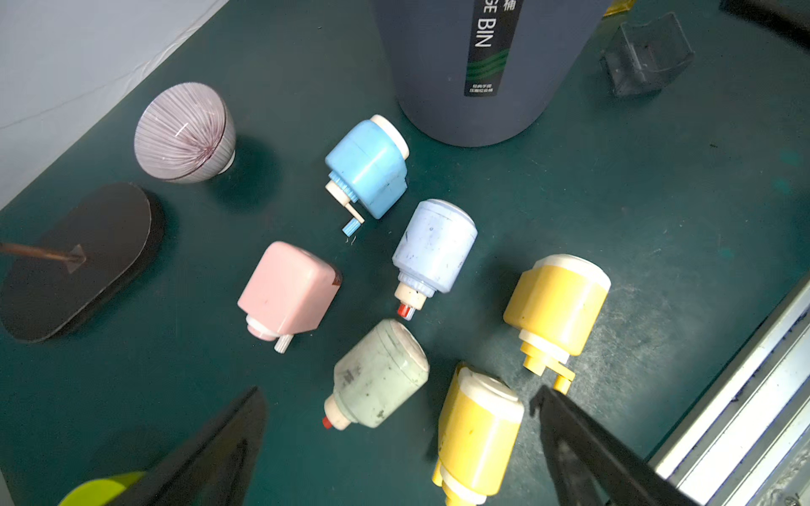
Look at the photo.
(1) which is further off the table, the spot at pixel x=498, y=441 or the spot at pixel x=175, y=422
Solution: the spot at pixel x=498, y=441
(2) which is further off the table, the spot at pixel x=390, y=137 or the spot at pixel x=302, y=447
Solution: the spot at pixel x=390, y=137
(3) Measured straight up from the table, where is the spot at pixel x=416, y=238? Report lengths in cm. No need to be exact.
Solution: ~8 cm
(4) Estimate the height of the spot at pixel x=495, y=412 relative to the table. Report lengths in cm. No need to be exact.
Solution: ~8 cm
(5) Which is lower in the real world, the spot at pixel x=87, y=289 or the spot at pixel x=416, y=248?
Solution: the spot at pixel x=87, y=289
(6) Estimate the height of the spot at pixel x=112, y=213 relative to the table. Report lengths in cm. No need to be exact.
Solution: ~2 cm
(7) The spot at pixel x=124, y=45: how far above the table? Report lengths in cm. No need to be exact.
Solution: ~3 cm
